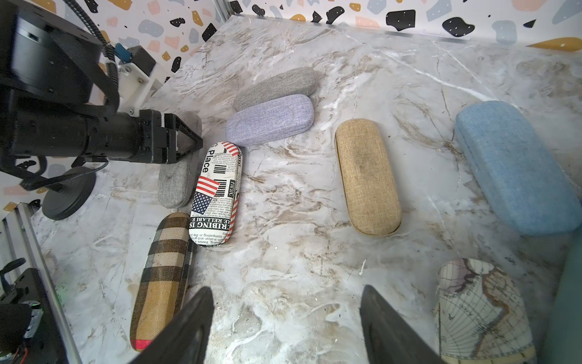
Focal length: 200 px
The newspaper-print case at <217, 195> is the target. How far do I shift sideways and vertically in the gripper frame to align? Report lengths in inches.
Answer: To line the gripper up with the newspaper-print case at <217, 195> in its own frame, it should move 4.2 inches left and 2.6 inches down.
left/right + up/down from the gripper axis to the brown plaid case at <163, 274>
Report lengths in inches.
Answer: To line the gripper up with the brown plaid case at <163, 274> in its own frame, it should move 6.2 inches left and 5.0 inches down.
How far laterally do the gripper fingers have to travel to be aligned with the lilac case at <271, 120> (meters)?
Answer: It's 0.029 meters left.
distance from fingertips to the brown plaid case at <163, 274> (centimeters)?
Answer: Around 23.6 centimeters, I'd say.
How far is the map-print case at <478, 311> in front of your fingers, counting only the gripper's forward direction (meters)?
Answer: That'd be 0.045 meters.
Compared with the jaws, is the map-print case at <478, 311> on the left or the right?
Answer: I'm going with right.
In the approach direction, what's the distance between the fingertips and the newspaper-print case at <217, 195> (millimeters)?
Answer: Around 201 millimeters forward.
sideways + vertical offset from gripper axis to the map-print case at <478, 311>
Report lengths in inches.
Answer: In gripper coordinates, pointing the fingers straight at the map-print case at <478, 311> calls for a shift of 6.3 inches right and 3.1 inches down.
